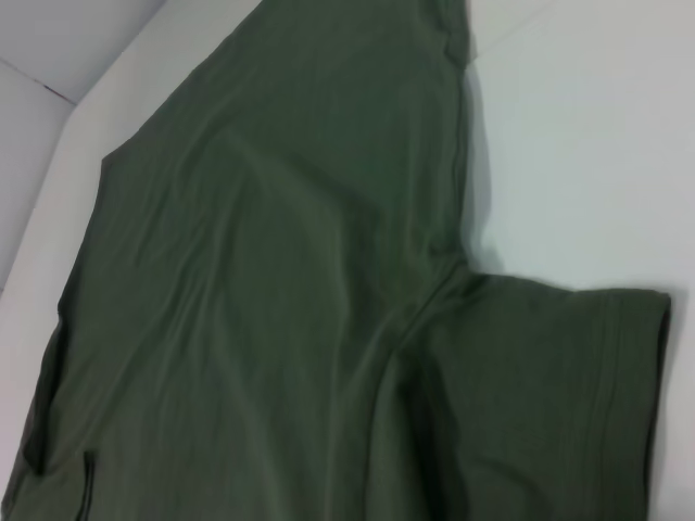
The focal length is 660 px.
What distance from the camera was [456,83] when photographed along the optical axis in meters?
0.361

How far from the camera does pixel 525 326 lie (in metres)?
0.255

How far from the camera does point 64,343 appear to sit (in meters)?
0.644

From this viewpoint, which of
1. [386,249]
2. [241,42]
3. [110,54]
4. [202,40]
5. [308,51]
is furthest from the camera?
[110,54]

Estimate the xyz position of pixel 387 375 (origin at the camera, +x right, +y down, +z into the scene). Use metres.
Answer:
(0.015, 0.050, 0.293)

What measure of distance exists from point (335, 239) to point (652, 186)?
17.8 centimetres

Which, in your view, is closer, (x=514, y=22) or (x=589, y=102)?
(x=589, y=102)

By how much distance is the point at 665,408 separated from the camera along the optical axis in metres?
0.208

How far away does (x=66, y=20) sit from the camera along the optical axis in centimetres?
101.4

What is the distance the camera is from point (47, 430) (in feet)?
1.871

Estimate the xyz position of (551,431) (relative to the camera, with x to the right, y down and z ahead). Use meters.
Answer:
(0.068, 0.058, 0.227)

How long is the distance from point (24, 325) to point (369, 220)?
59.6 cm

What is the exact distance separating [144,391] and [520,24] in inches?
13.52

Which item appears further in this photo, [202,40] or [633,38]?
[202,40]

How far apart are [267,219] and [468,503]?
0.262 meters

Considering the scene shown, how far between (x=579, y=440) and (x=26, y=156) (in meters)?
1.080

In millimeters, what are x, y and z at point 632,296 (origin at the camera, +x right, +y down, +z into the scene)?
(96, 12, 228)

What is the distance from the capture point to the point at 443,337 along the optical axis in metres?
0.280

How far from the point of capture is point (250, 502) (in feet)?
1.077

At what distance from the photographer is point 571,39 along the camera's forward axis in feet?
1.028

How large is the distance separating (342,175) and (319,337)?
0.110 meters

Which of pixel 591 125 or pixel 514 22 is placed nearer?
pixel 591 125

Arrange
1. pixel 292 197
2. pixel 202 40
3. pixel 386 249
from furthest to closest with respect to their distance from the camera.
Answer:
pixel 202 40
pixel 292 197
pixel 386 249
